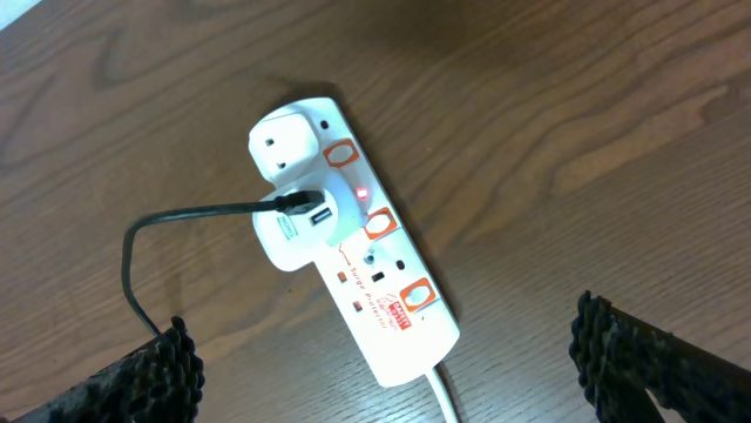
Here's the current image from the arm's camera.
### you're the gripper. is the white adapter block @ column 303, row 146 less than 0.1 m from your fingertips?
a. Yes
b. No
b. No

